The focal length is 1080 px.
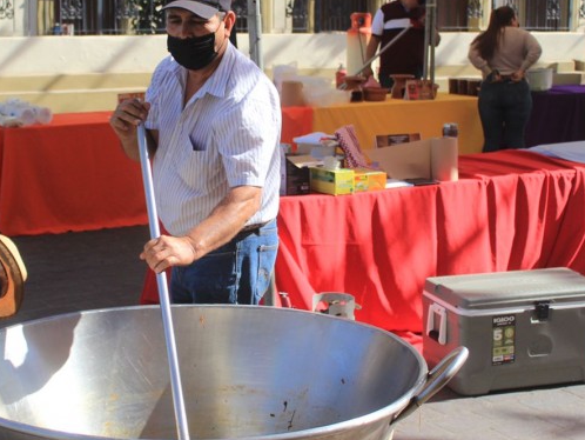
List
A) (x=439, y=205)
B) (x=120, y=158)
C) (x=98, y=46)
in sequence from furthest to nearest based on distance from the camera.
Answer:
(x=98, y=46), (x=120, y=158), (x=439, y=205)

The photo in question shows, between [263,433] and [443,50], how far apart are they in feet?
49.5

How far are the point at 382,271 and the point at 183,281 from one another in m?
2.10

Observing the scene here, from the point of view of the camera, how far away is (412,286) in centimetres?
549

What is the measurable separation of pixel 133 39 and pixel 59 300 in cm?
917

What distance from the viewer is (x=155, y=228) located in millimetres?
2652

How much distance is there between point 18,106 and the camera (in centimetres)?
767

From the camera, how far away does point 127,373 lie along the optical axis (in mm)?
2761

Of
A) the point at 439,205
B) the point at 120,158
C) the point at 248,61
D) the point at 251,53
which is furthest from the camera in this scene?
the point at 120,158

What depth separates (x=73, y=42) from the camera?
1431 cm

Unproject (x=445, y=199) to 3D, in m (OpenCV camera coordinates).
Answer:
(0.78, -0.11, 5.52)

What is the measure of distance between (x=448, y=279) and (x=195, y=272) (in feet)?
6.56

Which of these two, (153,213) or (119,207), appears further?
(119,207)

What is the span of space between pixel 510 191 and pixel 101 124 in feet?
10.9

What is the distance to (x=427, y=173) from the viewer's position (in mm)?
5730

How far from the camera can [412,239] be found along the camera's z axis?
545 centimetres

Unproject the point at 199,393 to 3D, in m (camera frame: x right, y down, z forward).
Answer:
(-0.24, 0.45, 2.81)

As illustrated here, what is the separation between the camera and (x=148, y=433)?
111 inches

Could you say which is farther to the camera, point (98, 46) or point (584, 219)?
point (98, 46)

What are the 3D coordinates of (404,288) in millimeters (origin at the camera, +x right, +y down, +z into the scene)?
(560, 343, 5454)

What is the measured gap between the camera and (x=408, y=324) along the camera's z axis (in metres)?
5.55

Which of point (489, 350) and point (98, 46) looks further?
point (98, 46)

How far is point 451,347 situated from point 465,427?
1.52ft
